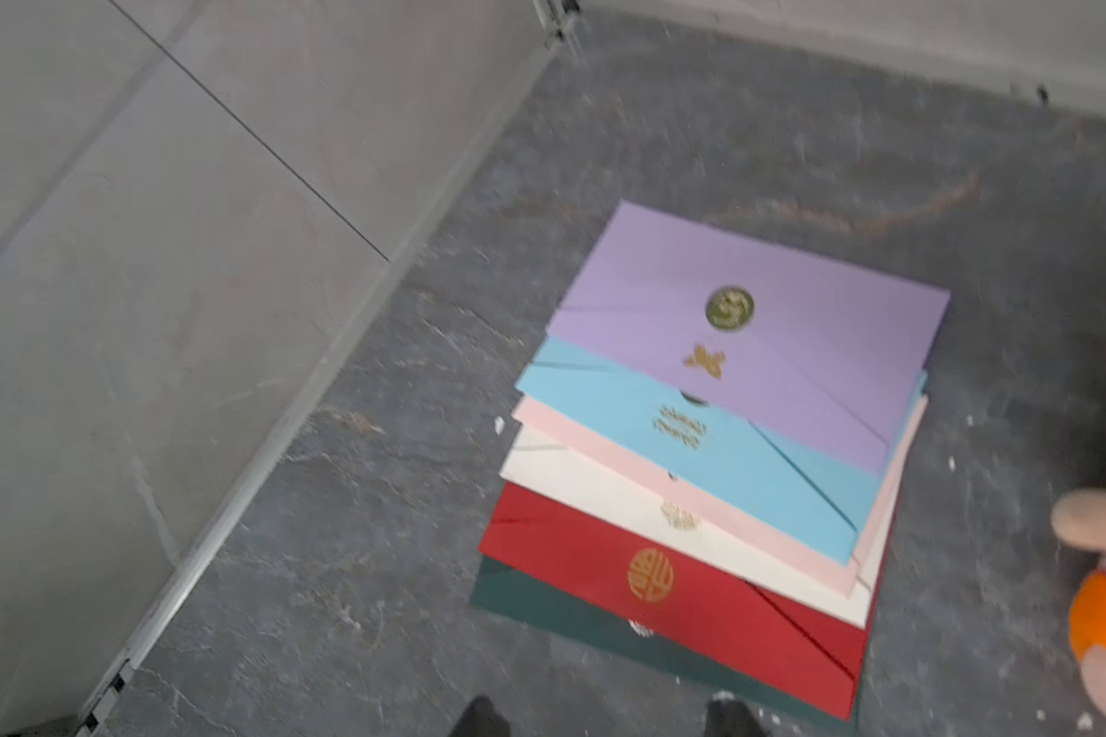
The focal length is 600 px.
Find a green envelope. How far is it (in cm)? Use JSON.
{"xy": [511, 595], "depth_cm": 35.1}
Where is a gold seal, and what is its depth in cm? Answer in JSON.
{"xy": [647, 569], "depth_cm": 33.1}
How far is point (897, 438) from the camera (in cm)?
31.8
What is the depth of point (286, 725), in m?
0.363
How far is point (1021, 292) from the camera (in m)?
0.327
